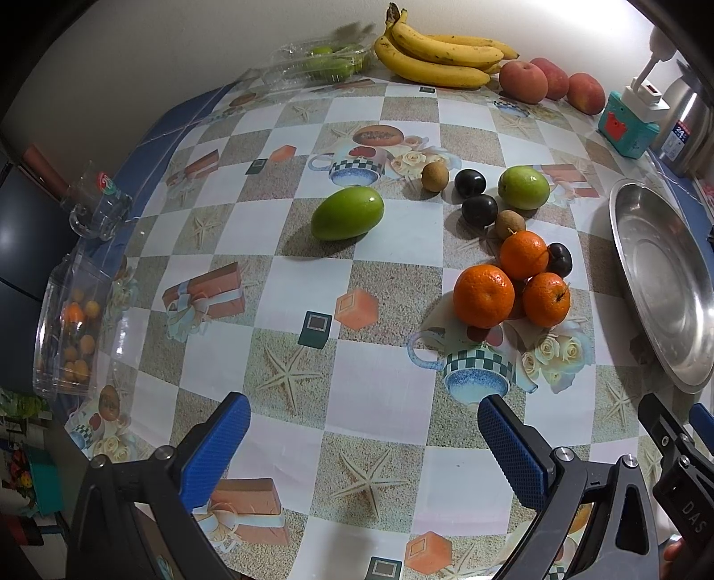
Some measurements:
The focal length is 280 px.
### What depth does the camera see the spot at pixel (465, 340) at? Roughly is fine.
0.17 metres

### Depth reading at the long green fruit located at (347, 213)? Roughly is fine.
0.18 metres

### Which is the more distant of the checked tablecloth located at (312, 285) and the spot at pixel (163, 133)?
The spot at pixel (163, 133)

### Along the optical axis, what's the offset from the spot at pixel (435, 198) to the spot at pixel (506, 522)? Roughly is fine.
-0.09 metres

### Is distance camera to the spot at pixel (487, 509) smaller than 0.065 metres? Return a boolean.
False

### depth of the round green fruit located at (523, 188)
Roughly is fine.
0.17 metres

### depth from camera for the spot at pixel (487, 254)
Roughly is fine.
0.19 metres

